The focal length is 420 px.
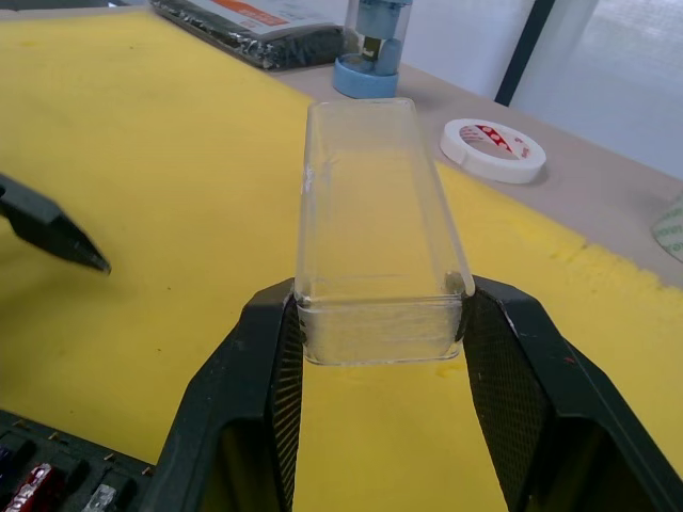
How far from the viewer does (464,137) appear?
17.41 inches

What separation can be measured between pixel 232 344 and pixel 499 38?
101.2 centimetres

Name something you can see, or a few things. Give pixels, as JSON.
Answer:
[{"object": "clear cover", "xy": [376, 229]}]

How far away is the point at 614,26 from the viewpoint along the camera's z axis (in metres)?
0.759

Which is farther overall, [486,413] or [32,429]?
[32,429]

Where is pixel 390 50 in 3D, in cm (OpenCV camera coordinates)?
(5.6, -23.3, 48.2)

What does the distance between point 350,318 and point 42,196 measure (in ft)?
0.580

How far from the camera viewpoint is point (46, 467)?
0.398 ft

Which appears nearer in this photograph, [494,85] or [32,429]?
[32,429]

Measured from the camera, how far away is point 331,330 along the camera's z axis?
0.090 meters

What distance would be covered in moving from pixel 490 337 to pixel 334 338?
32 mm

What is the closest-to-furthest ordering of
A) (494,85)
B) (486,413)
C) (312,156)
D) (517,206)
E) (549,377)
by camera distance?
(549,377) < (486,413) < (312,156) < (517,206) < (494,85)

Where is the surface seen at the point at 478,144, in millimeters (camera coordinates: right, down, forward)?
(143, -113, 437)

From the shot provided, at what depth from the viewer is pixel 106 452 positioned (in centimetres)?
13.6

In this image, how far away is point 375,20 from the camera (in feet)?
1.499

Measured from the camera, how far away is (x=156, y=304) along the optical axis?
197mm

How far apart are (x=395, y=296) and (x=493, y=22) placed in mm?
988

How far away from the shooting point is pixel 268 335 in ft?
0.227
